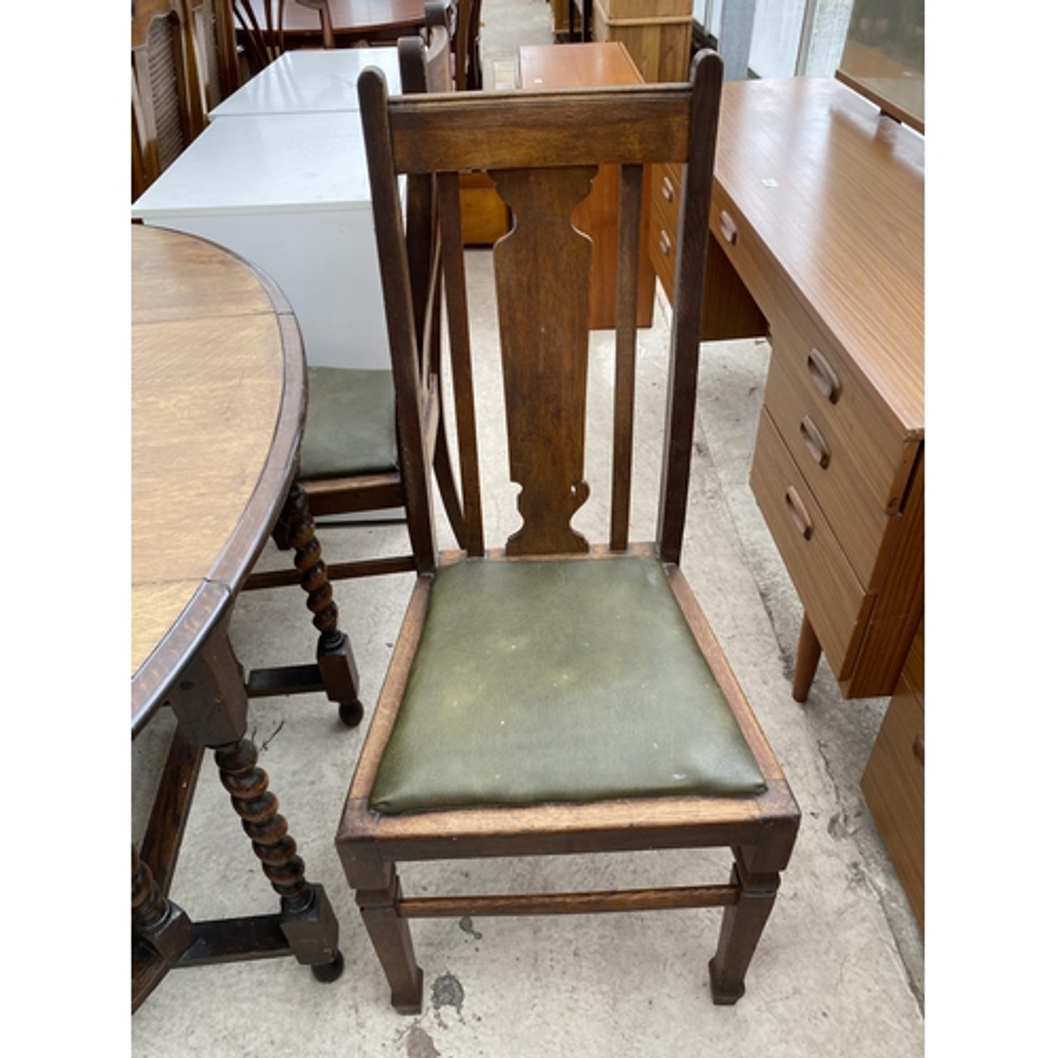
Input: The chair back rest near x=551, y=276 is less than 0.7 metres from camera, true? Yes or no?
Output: no
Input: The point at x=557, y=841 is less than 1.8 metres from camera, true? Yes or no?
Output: yes
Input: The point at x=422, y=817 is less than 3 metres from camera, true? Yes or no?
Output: yes
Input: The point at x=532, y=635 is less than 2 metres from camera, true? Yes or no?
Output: yes
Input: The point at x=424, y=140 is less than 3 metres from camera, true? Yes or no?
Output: yes
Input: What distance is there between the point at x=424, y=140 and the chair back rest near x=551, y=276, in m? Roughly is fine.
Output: It's about 0.22 metres.
